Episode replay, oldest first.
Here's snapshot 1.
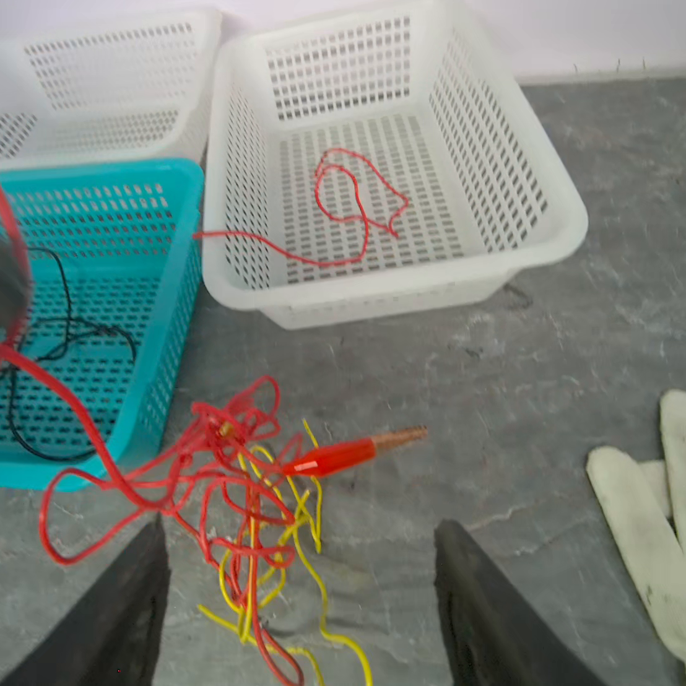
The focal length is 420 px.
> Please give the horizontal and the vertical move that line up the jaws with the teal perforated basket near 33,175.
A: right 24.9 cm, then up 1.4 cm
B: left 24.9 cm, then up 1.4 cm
B
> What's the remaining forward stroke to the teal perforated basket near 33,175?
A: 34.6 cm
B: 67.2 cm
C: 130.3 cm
A
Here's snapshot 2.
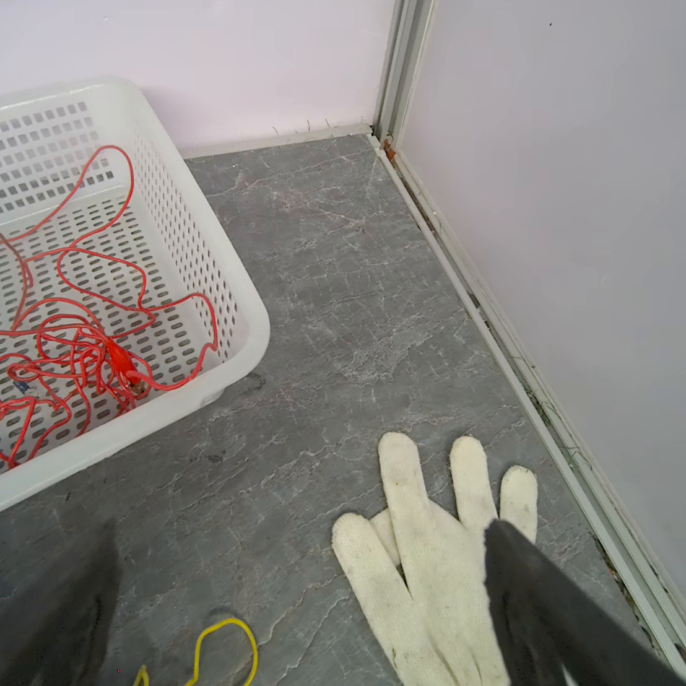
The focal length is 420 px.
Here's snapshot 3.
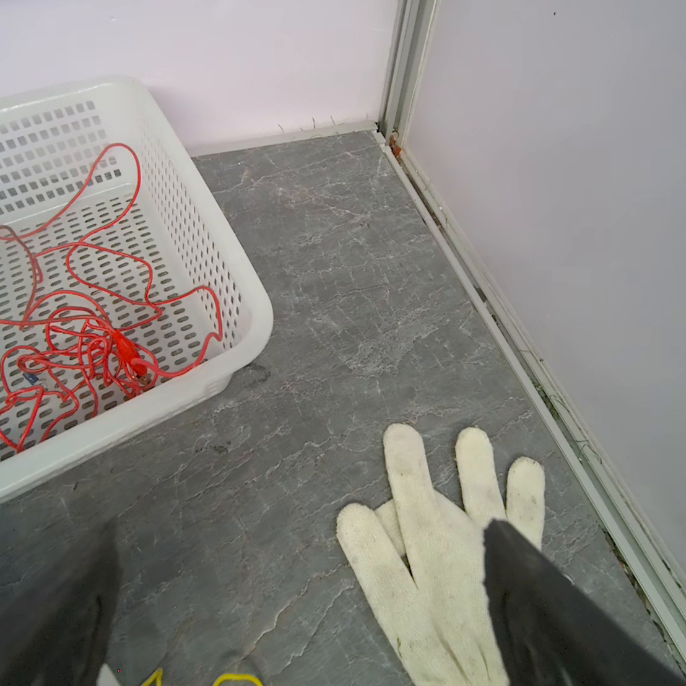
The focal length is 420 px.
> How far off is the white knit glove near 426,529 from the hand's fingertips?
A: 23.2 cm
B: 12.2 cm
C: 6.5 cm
A
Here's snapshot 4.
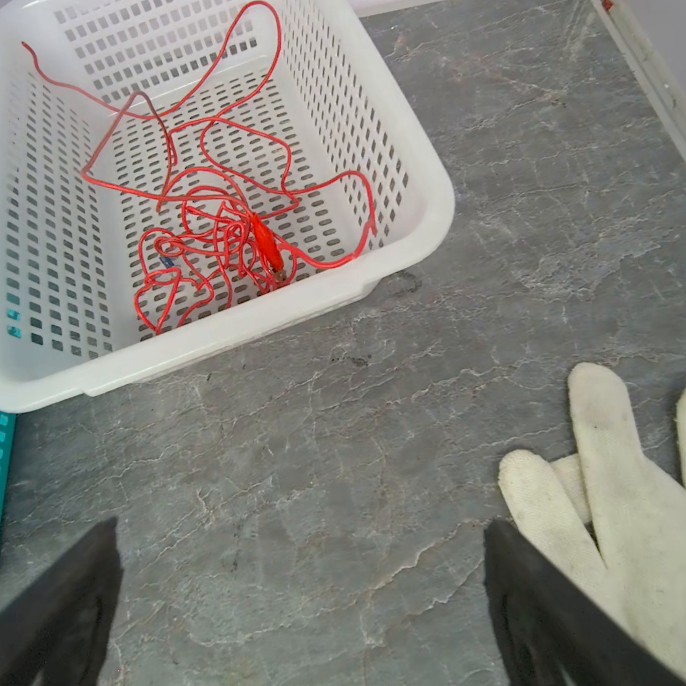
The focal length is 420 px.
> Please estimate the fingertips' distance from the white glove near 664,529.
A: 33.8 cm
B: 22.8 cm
B
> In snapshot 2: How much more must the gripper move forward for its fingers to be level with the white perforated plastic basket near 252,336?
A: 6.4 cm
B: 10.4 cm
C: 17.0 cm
C
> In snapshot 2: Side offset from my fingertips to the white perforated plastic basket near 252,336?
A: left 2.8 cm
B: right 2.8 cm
A
